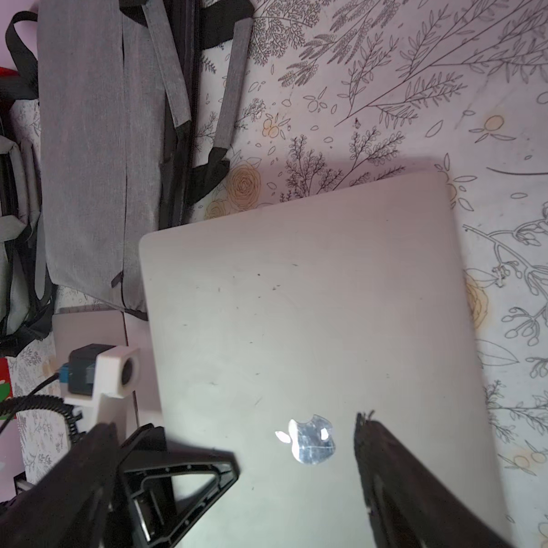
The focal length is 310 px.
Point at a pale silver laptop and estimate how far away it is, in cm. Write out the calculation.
Position in the image: (308, 307)
Edges: (161, 401), (476, 353)
Size in pixels = sqrt((476 - 161)^2 + (401 - 353)^2) = 319 px
Physical size: about 20.8 cm
Depth = focal length * physical size / size in pixels = 310 * 20.8 / 319 = 20.2 cm
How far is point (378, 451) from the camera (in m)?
0.08
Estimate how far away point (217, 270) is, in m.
0.21
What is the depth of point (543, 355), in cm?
17.5
